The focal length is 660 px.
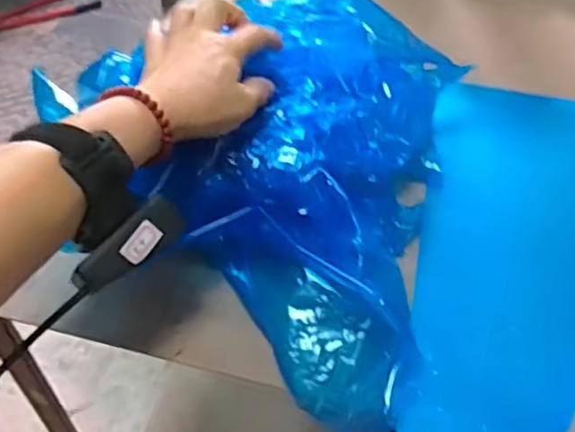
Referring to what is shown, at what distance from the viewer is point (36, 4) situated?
2202 mm

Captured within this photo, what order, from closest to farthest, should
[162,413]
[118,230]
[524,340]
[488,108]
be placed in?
[118,230] < [524,340] < [488,108] < [162,413]

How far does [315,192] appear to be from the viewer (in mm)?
470

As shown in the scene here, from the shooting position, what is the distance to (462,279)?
0.513m

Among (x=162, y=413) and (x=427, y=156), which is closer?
(x=427, y=156)

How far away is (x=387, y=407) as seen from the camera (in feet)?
1.238

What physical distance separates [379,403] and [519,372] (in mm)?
124

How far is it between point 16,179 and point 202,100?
128mm

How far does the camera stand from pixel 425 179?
1.853 feet

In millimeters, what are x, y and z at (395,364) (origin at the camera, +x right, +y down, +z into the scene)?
(65, 89, 397)

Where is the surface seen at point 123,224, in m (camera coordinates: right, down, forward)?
(-0.096, 0.005, 0.406)

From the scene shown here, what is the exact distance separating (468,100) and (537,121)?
73mm

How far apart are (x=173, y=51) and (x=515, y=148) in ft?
1.107

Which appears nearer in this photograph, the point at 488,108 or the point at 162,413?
the point at 488,108

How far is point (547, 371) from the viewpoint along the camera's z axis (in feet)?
1.448

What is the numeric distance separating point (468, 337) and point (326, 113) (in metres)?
0.199

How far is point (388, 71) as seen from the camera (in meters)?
0.554

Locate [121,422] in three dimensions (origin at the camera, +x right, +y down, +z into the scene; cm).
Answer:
(-30.2, 38.0, 127.2)

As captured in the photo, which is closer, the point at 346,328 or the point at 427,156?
the point at 346,328

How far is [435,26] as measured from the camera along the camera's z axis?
72.5cm

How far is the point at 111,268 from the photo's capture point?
0.408m

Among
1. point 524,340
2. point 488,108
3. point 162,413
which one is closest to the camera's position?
point 524,340

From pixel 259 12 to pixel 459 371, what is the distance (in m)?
0.328
